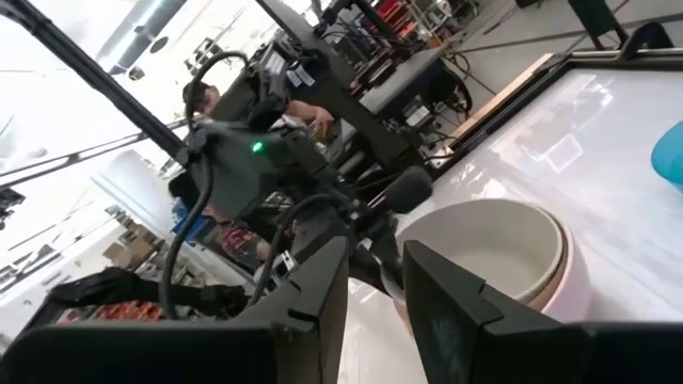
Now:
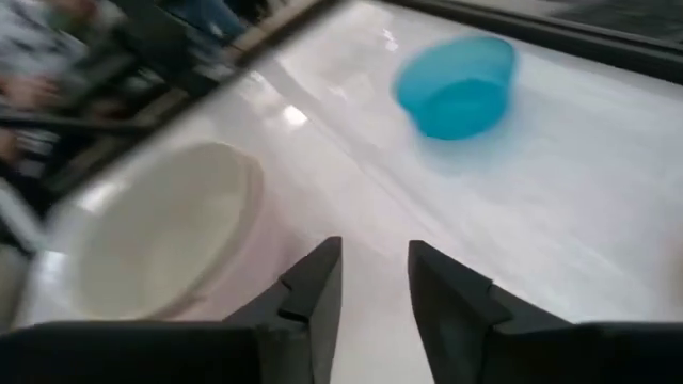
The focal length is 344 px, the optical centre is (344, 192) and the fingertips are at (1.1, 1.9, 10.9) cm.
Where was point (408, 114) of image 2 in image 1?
[673, 185]
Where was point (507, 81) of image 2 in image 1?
out of view
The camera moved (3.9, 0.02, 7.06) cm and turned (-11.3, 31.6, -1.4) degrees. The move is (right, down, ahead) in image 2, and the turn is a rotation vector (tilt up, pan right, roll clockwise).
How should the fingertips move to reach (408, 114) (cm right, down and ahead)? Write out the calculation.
In image 1: (673, 185)
Lens distortion: too large to triangulate
Depth by eye ≈ 33.0 cm
Right of the camera = (x - centre x) * depth / focal length = (408 - 344) * 33.0 / 344 = 6.1 cm
Down from the camera = (y - centre y) * depth / focal length = (114 - 192) * 33.0 / 344 = -7.5 cm
Offset = (right, down, depth) - fingertips = (6.1, -7.5, 33.0) - (1.1, 1.9, 10.9) = (5.0, -9.4, 22.1) cm
Between the fingers? no
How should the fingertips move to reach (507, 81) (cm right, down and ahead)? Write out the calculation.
In image 1: out of view, so can't triangulate
Depth by eye ≈ 30.1 cm
Right of the camera ≈ 14.4 cm
Down from the camera ≈ -9.8 cm
Offset = (right, down, depth) - fingertips = (14.4, -9.8, 30.1) - (1.1, 1.9, 10.9) = (13.3, -11.7, 19.2) cm
Between the fingers? no
